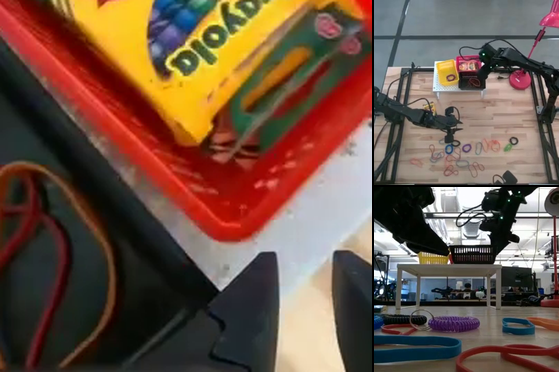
Prompt: Looking at this photo, what's the depth of the glossy yellow-green cardboard crayon box seen at <206, 38> in inches? Tell me briefly.
Response: That's 5.9 inches.

Prompt: Looking at this photo, what's the depth of point <324, 283> in inches? Tell me briefly.
Response: That's 11.3 inches.

Prompt: Looking at this photo, what's the depth of point <194, 43> in inches? Tell me briefly.
Response: That's 5.9 inches.

Prompt: Looking at this photo, what's the depth of point <260, 363> in inches? Tell me briefly.
Response: That's 2.5 inches.

Prompt: Looking at this photo, what's the depth of point <151, 65> in inches? Tell me briefly.
Response: That's 5.9 inches.

Prompt: Looking at this photo, what's the depth of point <267, 39> in inches? Tell me briefly.
Response: That's 5.9 inches.

